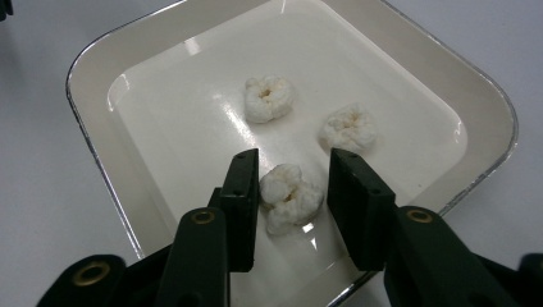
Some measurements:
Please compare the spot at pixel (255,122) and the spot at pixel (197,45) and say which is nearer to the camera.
The closer one is the spot at pixel (255,122).
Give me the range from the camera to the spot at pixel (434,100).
It's roughly 13.2 cm from the lens.
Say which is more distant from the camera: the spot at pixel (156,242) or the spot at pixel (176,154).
The spot at pixel (176,154) is further.
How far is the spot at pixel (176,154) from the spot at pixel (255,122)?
About 3.8 cm apart.
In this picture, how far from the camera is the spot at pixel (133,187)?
11.3 cm or so.
